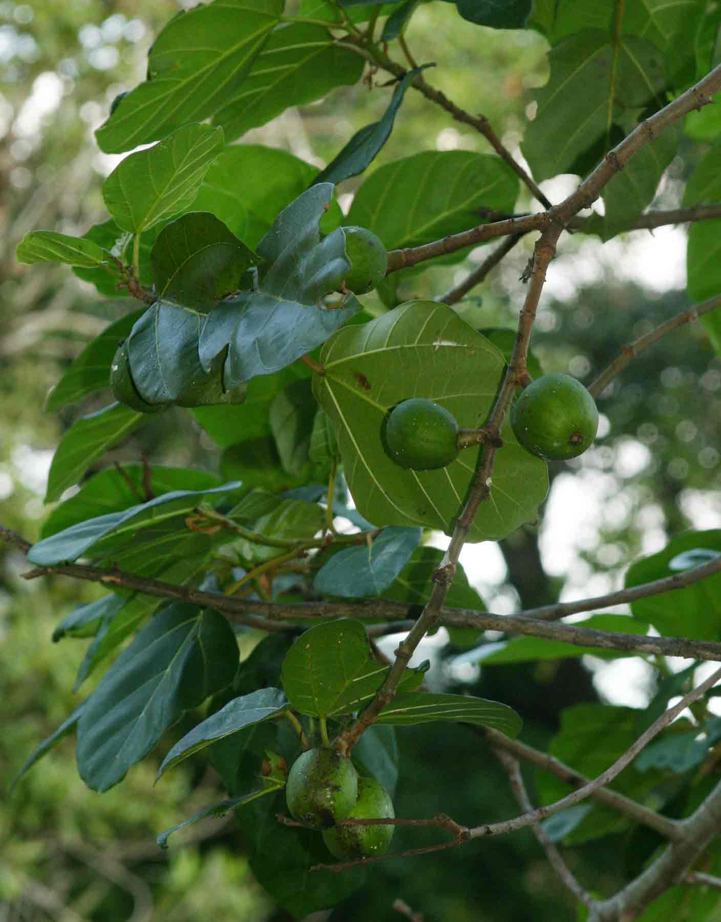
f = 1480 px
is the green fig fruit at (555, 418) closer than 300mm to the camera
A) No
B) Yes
A)
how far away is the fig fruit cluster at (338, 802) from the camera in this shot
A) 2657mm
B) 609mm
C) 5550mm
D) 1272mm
B)
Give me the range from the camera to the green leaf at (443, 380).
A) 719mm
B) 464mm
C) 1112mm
A)
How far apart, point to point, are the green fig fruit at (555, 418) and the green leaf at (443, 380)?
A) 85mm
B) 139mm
A)
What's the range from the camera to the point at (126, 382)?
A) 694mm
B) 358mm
A)
